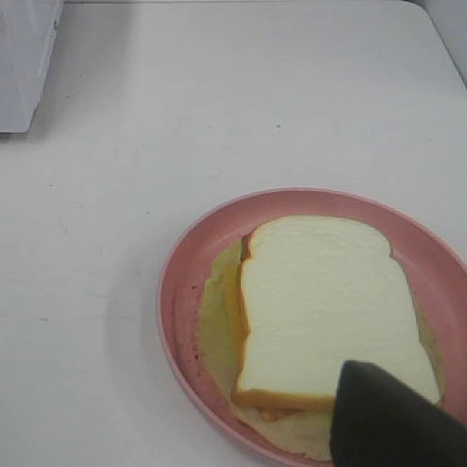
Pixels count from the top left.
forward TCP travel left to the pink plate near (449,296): 26.8 centimeters.
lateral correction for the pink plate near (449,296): Right by 20.4 centimeters.
